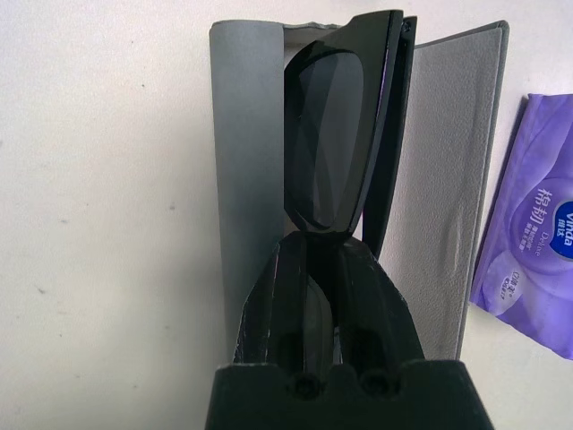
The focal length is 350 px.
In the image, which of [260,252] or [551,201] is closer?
[260,252]

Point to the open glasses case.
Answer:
(246, 169)

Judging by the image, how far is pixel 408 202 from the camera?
160 mm

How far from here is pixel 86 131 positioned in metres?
0.124

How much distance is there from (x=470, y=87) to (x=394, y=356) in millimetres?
100

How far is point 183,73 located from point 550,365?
0.316 metres

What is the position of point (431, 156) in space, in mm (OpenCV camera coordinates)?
(62, -23, 144)

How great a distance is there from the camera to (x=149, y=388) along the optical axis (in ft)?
0.519

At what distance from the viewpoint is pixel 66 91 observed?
0.391 ft

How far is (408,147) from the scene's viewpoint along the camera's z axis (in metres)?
0.155

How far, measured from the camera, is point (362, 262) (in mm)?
99

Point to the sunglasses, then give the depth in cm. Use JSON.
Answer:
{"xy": [336, 142], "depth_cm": 10.8}

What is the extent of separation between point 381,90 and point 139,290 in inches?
4.70

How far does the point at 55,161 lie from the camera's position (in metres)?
0.123

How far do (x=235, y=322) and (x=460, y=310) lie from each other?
87 mm

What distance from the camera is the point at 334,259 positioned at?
0.109 meters

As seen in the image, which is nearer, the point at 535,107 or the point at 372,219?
the point at 372,219

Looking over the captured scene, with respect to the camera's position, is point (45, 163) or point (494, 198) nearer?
point (45, 163)

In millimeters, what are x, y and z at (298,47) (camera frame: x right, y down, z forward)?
(7, -64, 136)
